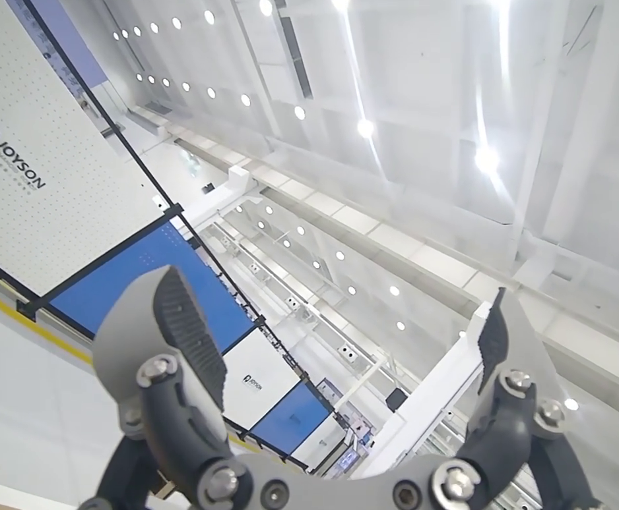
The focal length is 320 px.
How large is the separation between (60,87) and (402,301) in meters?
9.128

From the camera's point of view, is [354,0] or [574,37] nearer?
[574,37]

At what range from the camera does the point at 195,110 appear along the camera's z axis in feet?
47.389

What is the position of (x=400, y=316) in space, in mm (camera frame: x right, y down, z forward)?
(2986, 2029, 10060)

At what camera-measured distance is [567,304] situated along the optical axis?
6494mm

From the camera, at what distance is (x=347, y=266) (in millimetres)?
10751

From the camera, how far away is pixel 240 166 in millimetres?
12379

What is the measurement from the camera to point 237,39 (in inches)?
407.40

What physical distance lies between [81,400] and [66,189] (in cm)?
123.8

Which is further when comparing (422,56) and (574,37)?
(422,56)

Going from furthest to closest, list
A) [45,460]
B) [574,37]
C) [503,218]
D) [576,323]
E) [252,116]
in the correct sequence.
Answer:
[252,116], [503,218], [576,323], [574,37], [45,460]

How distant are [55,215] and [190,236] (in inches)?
31.92

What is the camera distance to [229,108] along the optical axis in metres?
12.958

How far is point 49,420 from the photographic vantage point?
5.056 ft

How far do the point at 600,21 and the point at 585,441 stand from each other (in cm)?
875.9

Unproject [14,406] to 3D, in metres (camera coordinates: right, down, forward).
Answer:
(-1.342, 0.683, 1.431)

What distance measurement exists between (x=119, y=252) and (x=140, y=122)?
14599mm

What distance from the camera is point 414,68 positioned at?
7232mm

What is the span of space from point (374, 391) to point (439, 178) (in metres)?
6.383

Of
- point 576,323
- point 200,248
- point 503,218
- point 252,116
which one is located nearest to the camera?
point 200,248

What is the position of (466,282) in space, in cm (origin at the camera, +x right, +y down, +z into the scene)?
(398.9, 68.8, 762.4)

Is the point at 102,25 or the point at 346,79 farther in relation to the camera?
the point at 102,25

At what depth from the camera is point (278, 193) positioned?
39.431 ft
